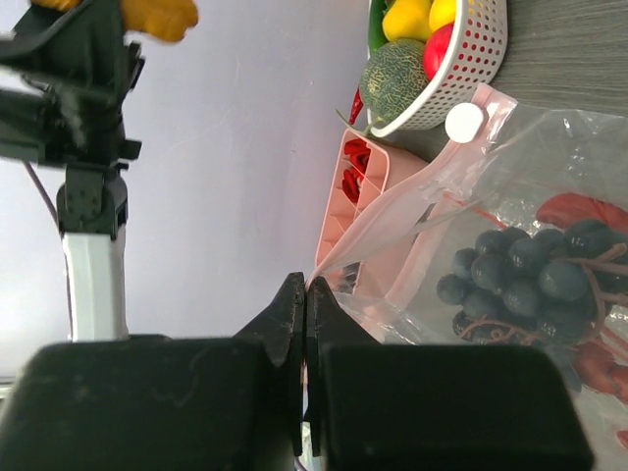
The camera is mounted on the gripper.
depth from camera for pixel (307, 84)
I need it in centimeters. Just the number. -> 70.7
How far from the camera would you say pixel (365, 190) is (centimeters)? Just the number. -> 65.4
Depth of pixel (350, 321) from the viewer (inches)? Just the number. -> 3.7
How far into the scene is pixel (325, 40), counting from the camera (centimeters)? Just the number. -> 68.3
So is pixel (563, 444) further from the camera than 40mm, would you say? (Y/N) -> N
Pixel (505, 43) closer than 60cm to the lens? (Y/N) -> Y
